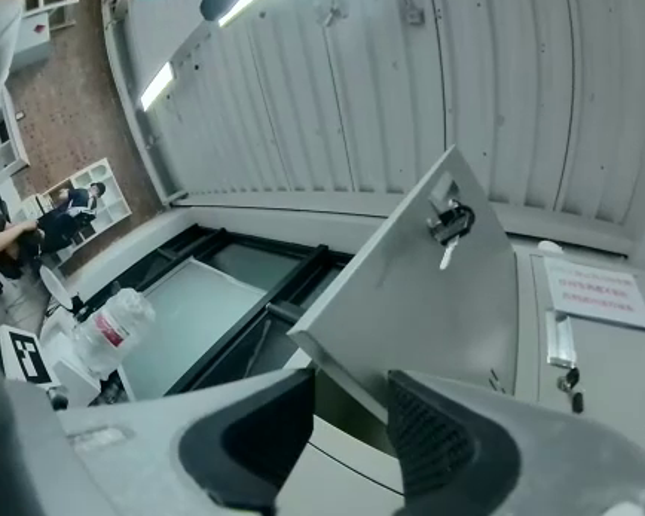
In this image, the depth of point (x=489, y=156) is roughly 1089 mm.
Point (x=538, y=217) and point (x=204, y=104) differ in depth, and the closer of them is point (x=538, y=217).
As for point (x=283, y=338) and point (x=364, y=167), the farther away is point (x=364, y=167).
